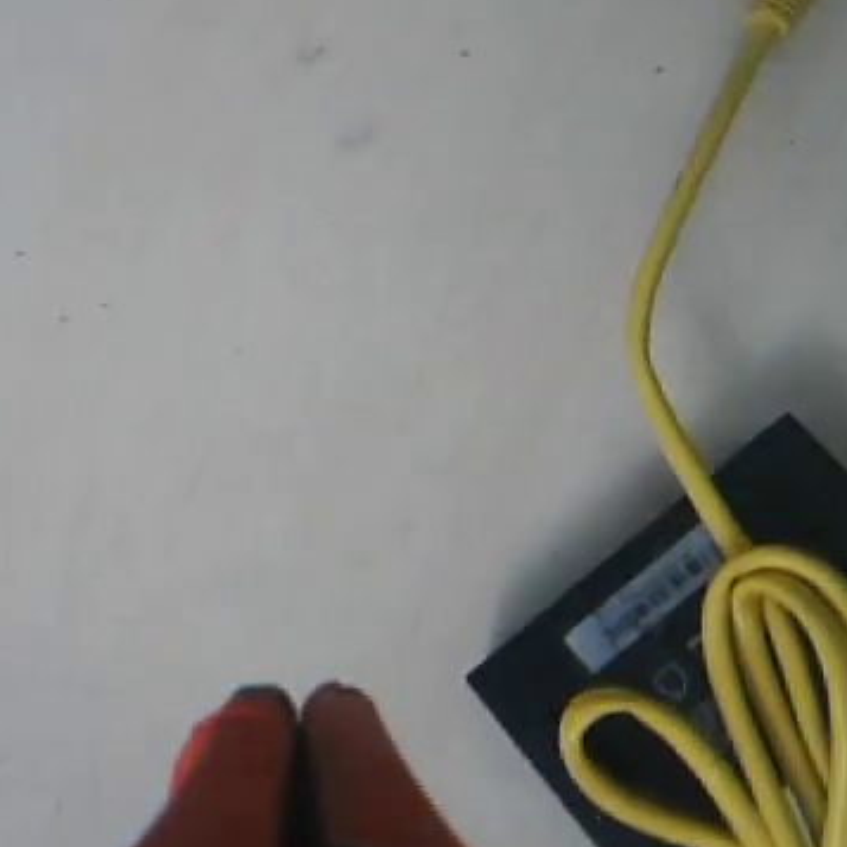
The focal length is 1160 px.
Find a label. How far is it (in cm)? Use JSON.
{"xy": [684, 570], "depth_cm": 22.9}
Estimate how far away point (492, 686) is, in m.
0.24
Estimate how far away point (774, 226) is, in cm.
25.4
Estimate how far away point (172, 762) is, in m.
0.28
